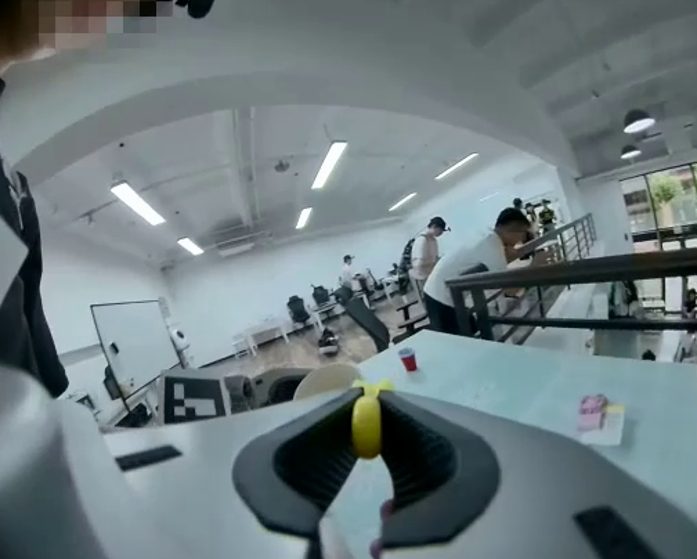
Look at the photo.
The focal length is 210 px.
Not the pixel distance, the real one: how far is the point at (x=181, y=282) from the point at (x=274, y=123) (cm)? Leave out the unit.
471.7

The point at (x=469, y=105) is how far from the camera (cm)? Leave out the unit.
120.7

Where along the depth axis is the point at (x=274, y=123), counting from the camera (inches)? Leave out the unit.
99.4

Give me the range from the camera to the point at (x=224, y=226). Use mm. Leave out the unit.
4881

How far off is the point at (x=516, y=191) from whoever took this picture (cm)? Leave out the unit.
361.3

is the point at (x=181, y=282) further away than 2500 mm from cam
yes

